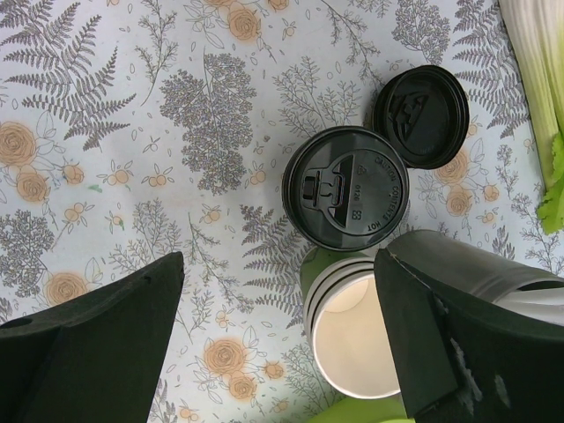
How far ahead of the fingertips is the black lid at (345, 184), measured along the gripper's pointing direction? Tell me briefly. 3.4 inches ahead.
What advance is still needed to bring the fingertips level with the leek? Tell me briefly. Roughly 10.4 inches.
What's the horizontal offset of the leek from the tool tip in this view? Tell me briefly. It's 9.3 inches to the right.
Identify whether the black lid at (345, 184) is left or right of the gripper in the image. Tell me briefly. That's right.
